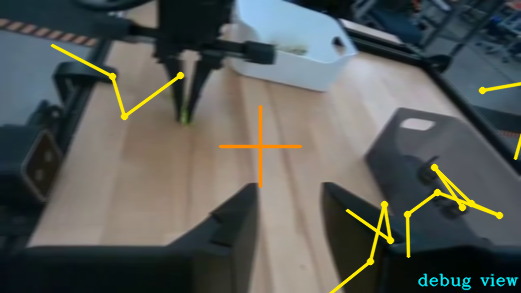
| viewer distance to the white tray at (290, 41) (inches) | 20.4 |
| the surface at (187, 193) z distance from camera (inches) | 10.5 |
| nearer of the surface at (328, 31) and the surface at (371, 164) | surface at (371, 164) |
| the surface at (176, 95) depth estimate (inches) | 11.8 |
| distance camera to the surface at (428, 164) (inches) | 16.0 |
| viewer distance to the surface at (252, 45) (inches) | 11.5 |
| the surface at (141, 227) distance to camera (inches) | 9.1 |
